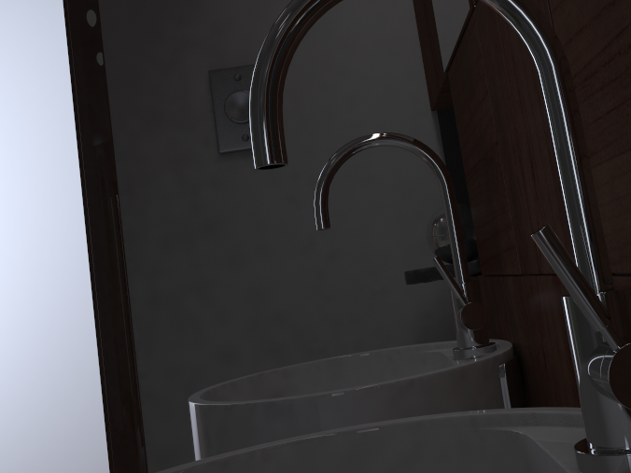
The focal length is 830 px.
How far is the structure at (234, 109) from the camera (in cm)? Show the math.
Edge pixels: (230, 67), (240, 150)
Physical span ≈ 16.0 cm
Span in the image = √((240 − 230)² + (150 − 67)²) = 84 px
Distance = focal length × physical span / span in the image = 830 × 16.0 / 84 = 158.1 cm
